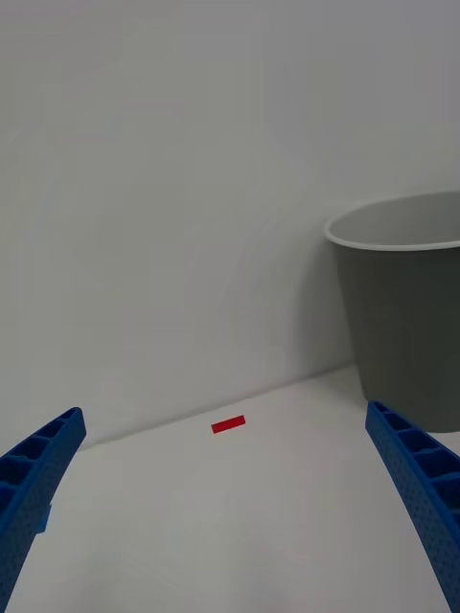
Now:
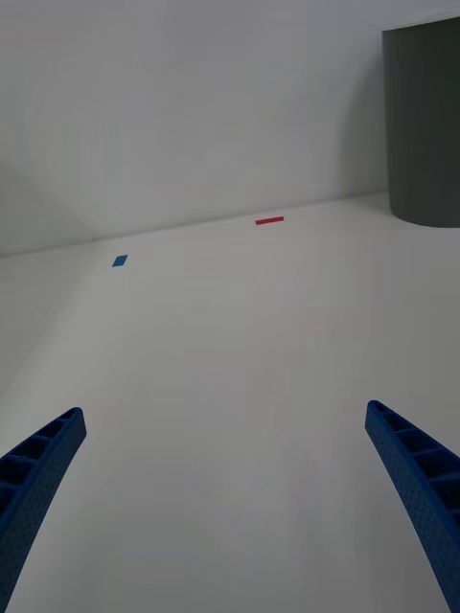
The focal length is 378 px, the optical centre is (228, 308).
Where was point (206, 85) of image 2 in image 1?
[135, 292]
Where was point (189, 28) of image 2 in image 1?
[108, 239]
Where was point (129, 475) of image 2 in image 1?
out of view
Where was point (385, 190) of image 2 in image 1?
[348, 362]
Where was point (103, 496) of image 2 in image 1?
out of view
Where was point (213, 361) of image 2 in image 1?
out of view
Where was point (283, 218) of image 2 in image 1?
[243, 419]
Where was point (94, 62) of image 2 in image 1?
out of view
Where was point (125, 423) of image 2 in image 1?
out of view
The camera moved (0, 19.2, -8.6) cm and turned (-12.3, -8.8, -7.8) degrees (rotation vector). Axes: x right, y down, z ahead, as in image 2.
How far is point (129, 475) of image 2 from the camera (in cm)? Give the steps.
Match in image 1: out of view, so can't triangulate
Estimated depth ≈ 26.6 cm
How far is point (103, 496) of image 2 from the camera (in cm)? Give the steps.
Match in image 1: out of view, so can't triangulate
Estimated depth ≈ 25.6 cm
